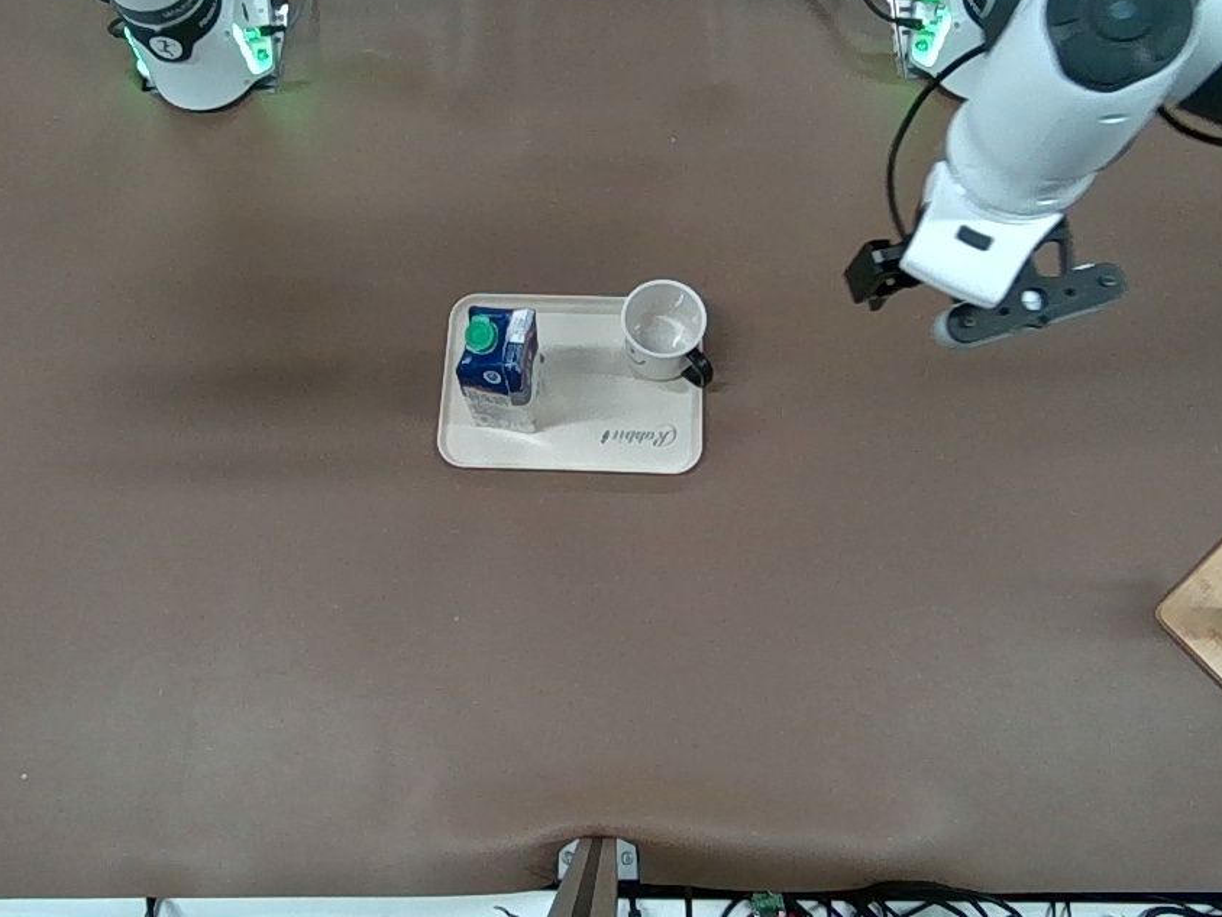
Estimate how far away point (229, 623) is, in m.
1.047
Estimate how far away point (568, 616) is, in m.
1.043
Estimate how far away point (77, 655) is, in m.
1.040
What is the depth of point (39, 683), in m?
1.028
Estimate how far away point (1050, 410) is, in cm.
111.6
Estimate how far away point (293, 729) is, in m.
1.007
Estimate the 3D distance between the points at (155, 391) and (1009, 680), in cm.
102.1
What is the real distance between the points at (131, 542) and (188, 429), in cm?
14.3
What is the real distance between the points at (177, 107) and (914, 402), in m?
1.022
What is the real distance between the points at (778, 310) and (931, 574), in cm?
35.5
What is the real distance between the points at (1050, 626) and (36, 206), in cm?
132.7
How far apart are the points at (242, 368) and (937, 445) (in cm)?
82.7
